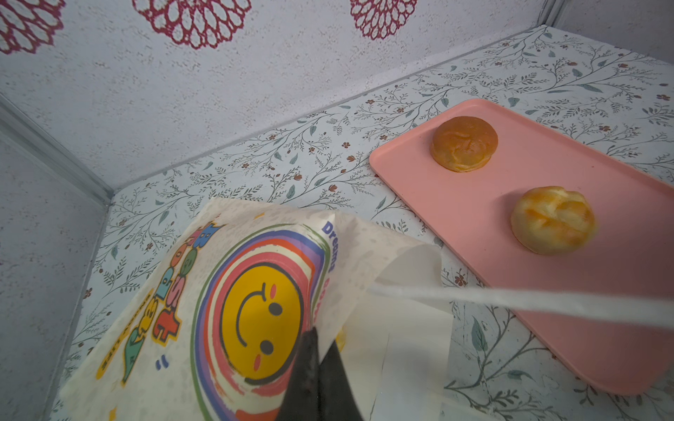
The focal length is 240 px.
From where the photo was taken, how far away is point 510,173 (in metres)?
0.360

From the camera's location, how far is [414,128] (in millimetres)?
444

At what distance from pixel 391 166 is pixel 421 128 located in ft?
0.349

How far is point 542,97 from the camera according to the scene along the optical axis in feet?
1.468

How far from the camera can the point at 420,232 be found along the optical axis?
336mm

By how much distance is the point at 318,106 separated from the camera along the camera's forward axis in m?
0.586

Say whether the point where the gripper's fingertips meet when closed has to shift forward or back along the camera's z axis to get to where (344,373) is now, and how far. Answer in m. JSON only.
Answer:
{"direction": "back", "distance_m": 0.023}

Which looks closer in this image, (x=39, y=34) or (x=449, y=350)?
(x=449, y=350)

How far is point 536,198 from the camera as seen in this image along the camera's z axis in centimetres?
28.2

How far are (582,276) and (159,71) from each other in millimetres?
697

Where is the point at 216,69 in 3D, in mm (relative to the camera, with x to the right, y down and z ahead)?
(-203, -261, 478)

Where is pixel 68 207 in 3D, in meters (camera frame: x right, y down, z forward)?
(-0.505, -0.002, 0.482)

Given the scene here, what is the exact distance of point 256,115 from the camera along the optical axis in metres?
0.566

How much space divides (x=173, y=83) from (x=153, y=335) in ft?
1.557

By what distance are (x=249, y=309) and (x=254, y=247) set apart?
0.034 meters

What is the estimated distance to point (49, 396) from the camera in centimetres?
34.6

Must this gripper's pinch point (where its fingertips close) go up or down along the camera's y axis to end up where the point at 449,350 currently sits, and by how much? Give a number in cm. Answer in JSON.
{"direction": "down", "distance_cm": 9.1}

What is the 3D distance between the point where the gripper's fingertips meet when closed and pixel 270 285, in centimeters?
3.9

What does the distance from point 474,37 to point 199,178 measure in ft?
2.468

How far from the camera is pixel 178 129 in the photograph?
53.0 centimetres

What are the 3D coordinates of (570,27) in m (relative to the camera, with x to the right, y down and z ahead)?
(0.646, -0.431, 0.604)

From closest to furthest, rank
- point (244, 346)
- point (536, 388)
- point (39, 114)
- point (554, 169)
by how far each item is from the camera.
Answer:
point (244, 346) → point (536, 388) → point (554, 169) → point (39, 114)

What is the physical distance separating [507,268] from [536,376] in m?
0.103

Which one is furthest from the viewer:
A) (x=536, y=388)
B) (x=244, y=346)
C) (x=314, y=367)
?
(x=536, y=388)

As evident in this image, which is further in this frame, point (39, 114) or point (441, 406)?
point (39, 114)

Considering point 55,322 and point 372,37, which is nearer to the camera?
point 55,322

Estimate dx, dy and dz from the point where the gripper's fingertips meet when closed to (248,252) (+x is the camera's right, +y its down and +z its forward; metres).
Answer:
(-0.041, -0.026, 0.049)
